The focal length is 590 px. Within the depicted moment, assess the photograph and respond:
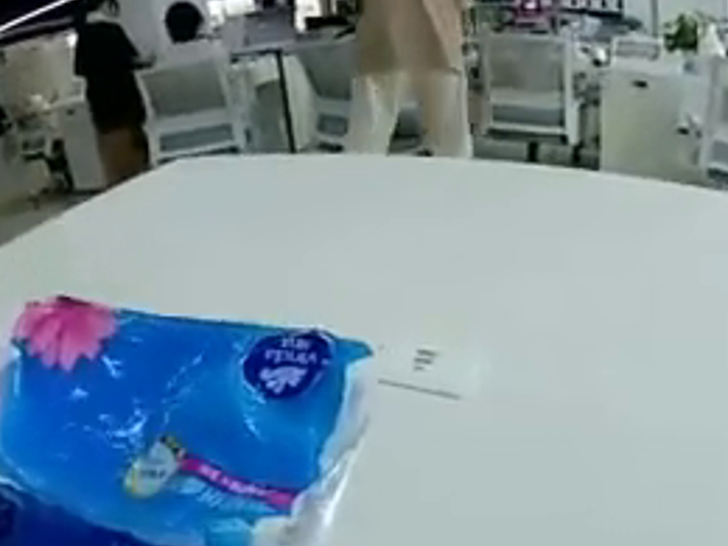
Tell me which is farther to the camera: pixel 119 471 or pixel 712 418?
pixel 712 418

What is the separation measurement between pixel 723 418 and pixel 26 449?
1.284 ft

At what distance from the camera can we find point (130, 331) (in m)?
0.164

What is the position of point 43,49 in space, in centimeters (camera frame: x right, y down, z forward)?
(-270.0, -212.9, 442.9)

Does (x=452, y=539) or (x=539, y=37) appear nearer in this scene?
(x=452, y=539)

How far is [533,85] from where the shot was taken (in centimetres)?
280.6

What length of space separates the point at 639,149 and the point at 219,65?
213.8 centimetres

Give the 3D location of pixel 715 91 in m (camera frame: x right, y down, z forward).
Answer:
(1.591, -0.883, 2.237)

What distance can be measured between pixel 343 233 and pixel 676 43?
10.518ft

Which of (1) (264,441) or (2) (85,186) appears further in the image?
(2) (85,186)

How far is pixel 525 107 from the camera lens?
2.838m

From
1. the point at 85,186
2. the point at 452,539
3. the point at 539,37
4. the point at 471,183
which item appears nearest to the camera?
the point at 452,539

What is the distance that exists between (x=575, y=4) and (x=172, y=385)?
6353 mm

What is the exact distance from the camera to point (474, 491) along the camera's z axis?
29.7 cm

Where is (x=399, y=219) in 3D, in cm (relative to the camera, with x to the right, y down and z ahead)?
(4.1, -6.3, 68.9)

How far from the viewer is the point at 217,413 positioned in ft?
0.438

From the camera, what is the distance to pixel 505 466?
313mm

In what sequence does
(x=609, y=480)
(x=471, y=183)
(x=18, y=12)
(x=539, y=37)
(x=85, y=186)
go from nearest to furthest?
1. (x=609, y=480)
2. (x=471, y=183)
3. (x=539, y=37)
4. (x=85, y=186)
5. (x=18, y=12)

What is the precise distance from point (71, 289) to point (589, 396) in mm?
531

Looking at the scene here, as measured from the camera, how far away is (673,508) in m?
0.272

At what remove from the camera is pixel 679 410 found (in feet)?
1.136

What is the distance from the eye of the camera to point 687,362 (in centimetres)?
39.3

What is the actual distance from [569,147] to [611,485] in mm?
2810
